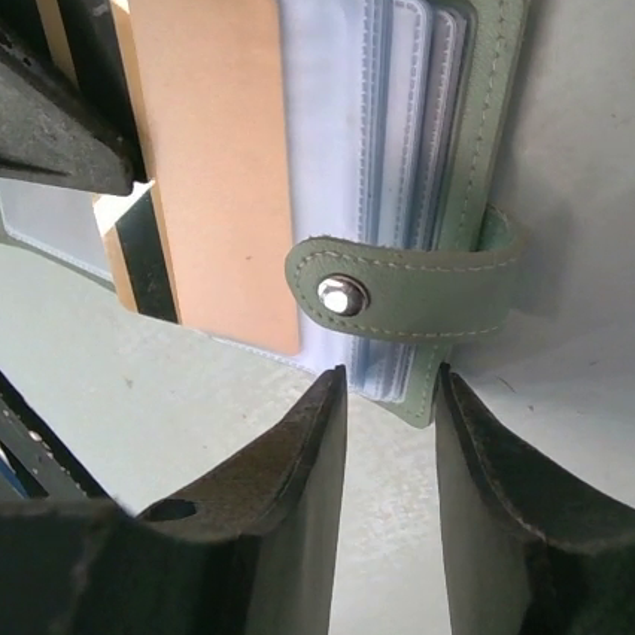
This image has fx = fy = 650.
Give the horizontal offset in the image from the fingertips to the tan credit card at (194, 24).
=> left: 1.4 in
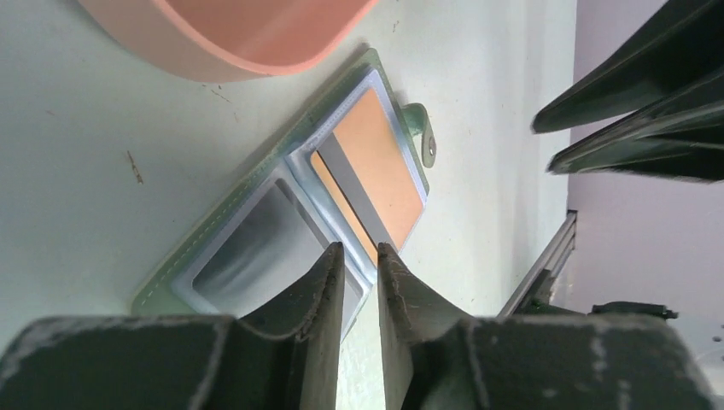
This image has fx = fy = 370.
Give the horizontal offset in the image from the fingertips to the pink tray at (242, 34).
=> left: 1.7 in
